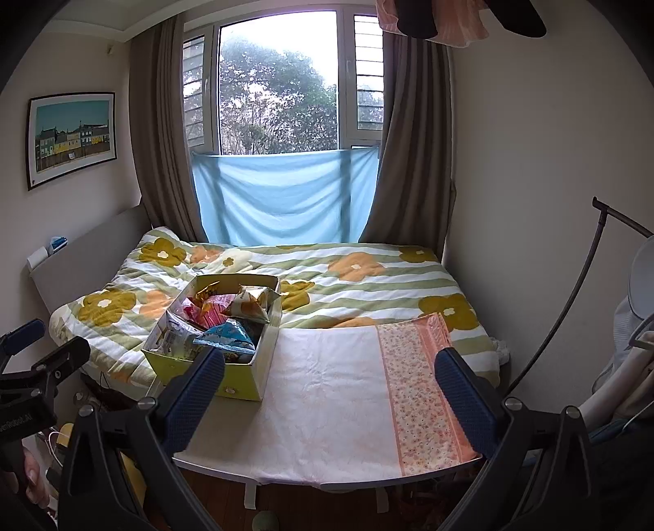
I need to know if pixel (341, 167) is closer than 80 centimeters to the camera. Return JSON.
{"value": false}
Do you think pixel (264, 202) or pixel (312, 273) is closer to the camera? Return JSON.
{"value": "pixel (312, 273)"}
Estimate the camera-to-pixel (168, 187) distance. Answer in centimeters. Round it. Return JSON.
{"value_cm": 129}
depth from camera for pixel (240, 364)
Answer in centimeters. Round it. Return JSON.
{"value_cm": 36}
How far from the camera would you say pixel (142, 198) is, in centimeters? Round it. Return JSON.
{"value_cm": 127}
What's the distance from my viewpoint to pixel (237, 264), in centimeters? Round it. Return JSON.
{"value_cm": 121}
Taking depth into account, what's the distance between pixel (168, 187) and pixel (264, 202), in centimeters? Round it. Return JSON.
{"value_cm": 66}
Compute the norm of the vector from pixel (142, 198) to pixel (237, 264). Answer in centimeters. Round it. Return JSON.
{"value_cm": 91}
